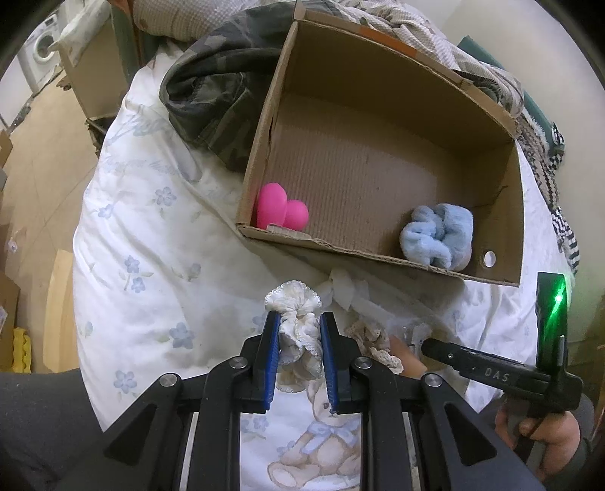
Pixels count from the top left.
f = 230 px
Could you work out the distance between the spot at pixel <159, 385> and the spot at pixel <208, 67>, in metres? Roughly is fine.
0.29 metres

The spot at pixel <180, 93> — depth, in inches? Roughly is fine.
7 inches

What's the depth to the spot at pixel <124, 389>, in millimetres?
134 millimetres

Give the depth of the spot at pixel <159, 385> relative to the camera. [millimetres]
61 millimetres

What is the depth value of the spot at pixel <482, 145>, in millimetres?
212 millimetres

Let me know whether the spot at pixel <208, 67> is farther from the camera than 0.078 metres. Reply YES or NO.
YES

